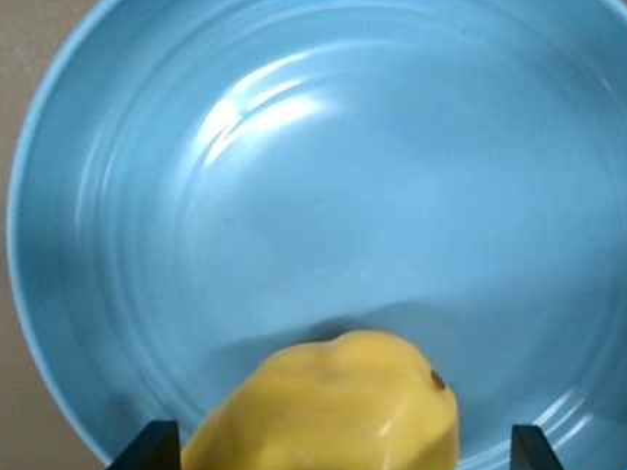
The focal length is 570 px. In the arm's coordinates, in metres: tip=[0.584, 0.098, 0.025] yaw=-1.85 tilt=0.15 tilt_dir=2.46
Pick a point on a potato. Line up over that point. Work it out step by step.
Potato: at (319, 451)
Going straight down, the gripper lands at: (350, 437)
Gap right in the picture ≈ -0.003 m
Gap up in the picture ≈ 0.016 m, after correcting for the viewing angle (in raw pixels, the point is below the landing spot)
Picture right, in the arm's axes = (cos(yaw), sin(yaw)) = (cos(-1.85), sin(-1.85)) = (-0.276, -0.961)
Picture up, in the arm's axes = (-sin(yaw), cos(yaw)) = (0.961, -0.276)
Move = gap right * picture right + gap up * picture up = -0.003 * (-0.276, -0.961) + 0.016 * (0.961, -0.276) = (0.016, -0.002) m
Goal = tip + move = (0.584, 0.098) + (0.016, -0.002) = (0.600, 0.096) m
Length of the move = sqrt(0.016^2 + (-0.002)^2) = 0.016 m
Lined up before moving (within 0.02 m)? 0.016 < 0.02, so yes
